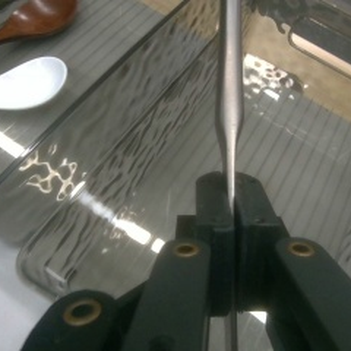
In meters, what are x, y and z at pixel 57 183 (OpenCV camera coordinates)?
(-0.069, 0.005, 0.191)

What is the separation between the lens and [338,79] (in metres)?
0.266

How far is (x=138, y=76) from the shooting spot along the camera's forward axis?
20.7cm

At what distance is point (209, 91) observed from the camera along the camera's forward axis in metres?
0.265

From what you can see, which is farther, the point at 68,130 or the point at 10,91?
the point at 10,91

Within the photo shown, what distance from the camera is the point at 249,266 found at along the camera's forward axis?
0.078 m

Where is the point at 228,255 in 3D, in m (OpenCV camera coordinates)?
(0.013, 0.020, 0.078)

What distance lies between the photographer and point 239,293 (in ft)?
0.259

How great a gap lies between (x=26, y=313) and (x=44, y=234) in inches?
3.26

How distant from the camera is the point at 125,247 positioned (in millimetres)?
210

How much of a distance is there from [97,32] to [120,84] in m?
0.123

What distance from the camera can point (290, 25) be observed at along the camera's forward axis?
26.0 centimetres

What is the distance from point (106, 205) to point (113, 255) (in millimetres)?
38

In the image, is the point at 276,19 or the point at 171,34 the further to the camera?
the point at 276,19

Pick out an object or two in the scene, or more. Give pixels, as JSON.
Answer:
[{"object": "utensil", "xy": [228, 81]}]

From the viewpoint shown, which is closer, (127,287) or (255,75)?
(127,287)

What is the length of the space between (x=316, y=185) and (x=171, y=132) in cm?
12.2

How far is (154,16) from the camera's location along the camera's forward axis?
30.4 centimetres
